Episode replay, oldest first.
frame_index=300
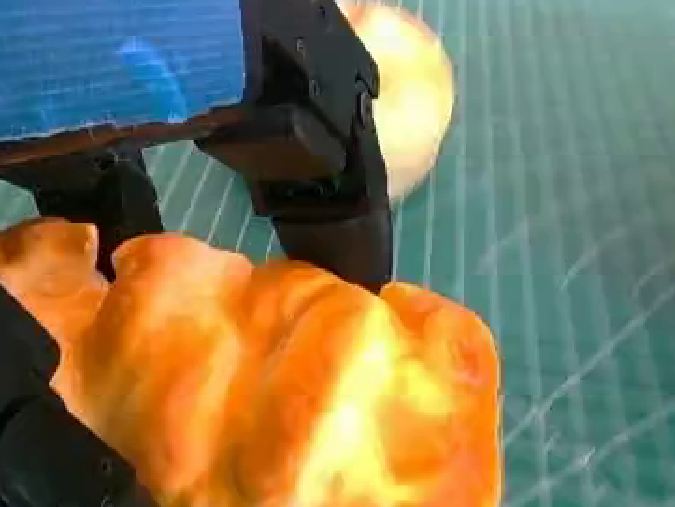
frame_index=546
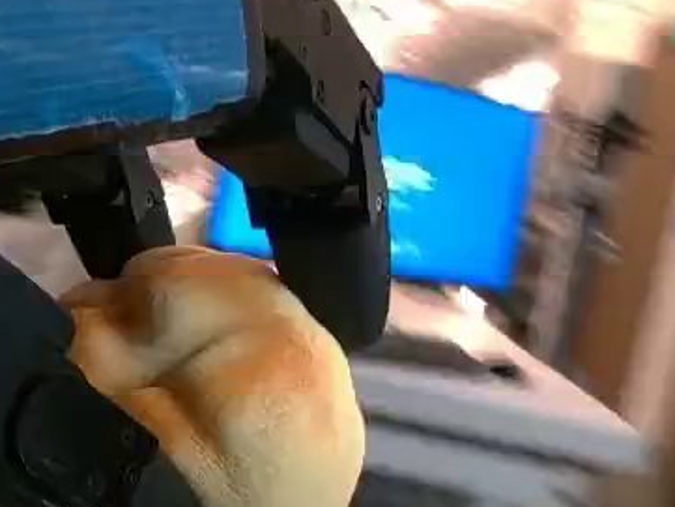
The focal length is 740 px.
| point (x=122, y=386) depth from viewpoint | 10.9cm. |
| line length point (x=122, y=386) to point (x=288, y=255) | 4.3cm. |
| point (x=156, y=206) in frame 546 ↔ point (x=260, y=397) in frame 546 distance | 6.4cm. |
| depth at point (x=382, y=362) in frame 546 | 94.2cm. |
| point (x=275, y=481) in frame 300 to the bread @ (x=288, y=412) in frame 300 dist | 1.0cm. |
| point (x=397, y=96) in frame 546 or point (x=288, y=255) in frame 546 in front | Point (x=288, y=255) in frame 546. |
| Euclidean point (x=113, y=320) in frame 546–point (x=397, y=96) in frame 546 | 104.5cm. |
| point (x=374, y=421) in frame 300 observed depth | 11.2cm. |
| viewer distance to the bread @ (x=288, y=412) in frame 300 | 10.7cm. |
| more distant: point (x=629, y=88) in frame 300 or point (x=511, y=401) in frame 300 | Point (x=629, y=88) in frame 300. |
